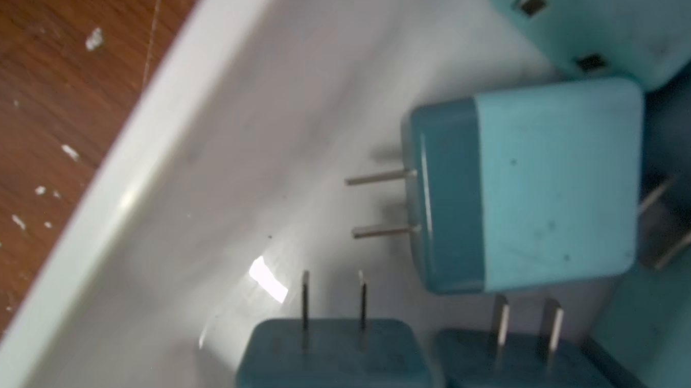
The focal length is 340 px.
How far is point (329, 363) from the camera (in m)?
0.071
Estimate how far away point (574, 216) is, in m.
0.067
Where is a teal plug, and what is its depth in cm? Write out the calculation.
Location: (521, 163)
Opposite edges: (488, 93), (513, 288)
Size in pixels = √((513 - 488)² + (288 - 93)²) = 197 px
Physical size ≈ 3.7 cm
Depth = focal length · physical size / size in pixels = 340 · 3.7 / 197 = 6.4 cm
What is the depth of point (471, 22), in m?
0.086
